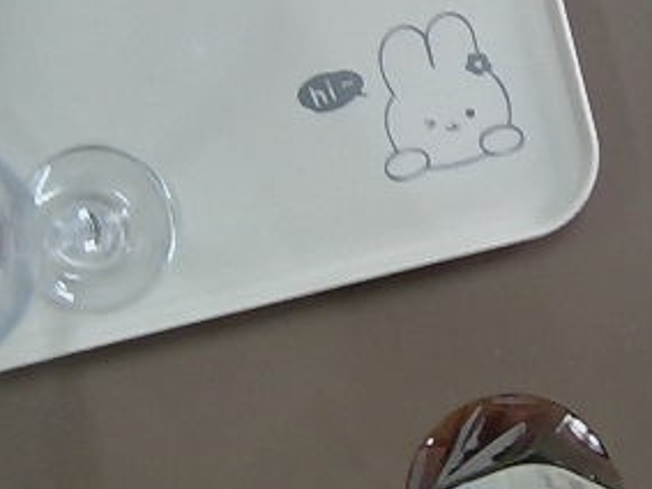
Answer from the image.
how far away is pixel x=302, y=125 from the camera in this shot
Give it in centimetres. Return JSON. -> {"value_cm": 45.5}
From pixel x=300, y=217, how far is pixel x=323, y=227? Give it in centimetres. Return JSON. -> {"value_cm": 1.1}
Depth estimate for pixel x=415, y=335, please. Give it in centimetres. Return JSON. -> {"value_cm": 45.4}
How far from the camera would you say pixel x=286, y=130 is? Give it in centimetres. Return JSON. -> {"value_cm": 45.6}
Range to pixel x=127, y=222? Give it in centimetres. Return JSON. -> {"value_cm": 46.9}
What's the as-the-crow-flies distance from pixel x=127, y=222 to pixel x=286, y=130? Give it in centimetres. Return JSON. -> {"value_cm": 7.8}
